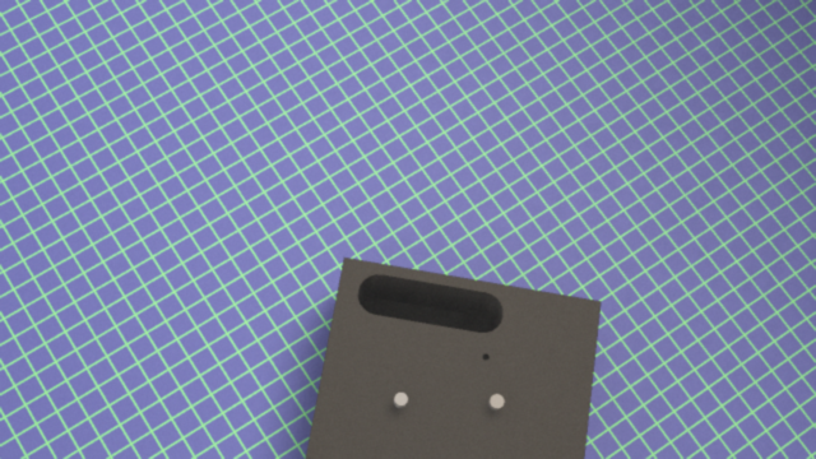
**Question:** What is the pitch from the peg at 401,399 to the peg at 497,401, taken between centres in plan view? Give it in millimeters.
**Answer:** 55 mm

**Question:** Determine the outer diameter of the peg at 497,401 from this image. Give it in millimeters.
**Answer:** 8 mm

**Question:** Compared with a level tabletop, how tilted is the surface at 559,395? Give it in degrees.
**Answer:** 0 deg

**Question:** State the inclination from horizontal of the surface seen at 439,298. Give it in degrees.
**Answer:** 90 deg

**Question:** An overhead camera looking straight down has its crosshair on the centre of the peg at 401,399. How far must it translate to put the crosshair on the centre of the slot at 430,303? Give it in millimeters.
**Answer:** 62 mm

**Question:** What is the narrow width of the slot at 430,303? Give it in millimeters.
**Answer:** 25 mm

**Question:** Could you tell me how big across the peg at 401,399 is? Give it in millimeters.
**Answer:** 7 mm

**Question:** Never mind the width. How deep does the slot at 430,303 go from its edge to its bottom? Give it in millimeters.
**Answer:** 50 mm

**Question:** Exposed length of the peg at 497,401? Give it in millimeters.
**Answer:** 6 mm

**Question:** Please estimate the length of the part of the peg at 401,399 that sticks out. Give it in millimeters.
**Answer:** 8 mm

